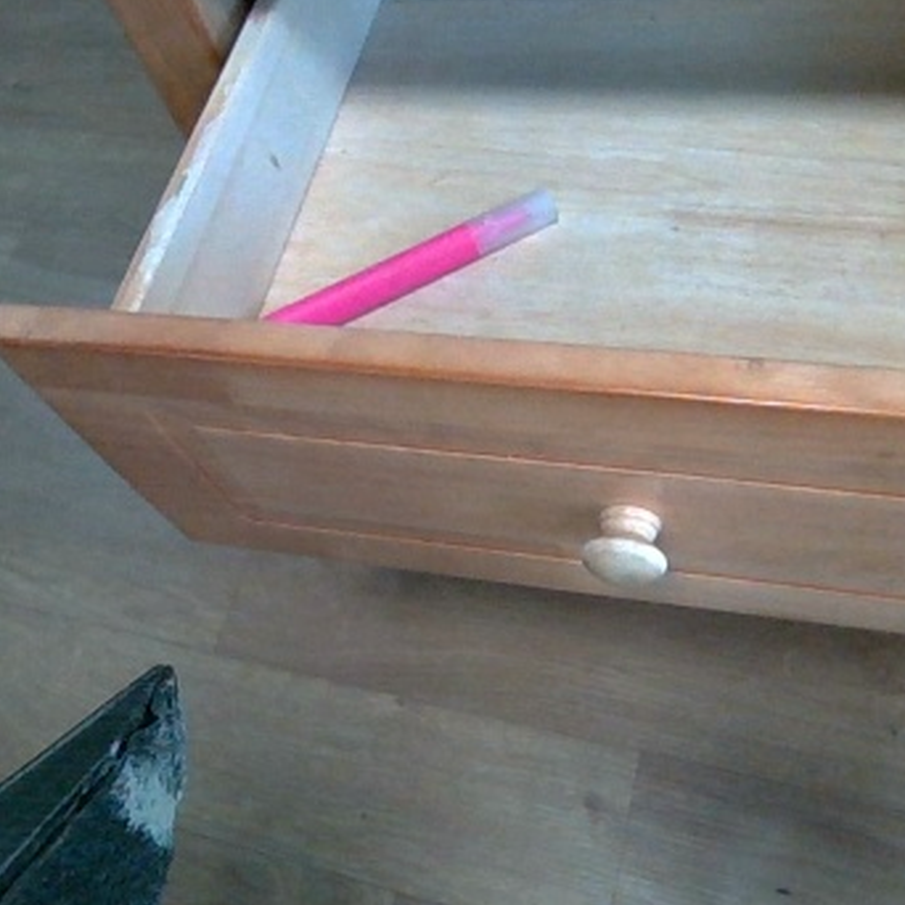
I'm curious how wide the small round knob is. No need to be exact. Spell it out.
Two centimetres.
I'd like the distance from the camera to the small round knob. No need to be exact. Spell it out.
Thirty centimetres.
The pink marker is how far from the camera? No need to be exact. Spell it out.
Forty-one centimetres.
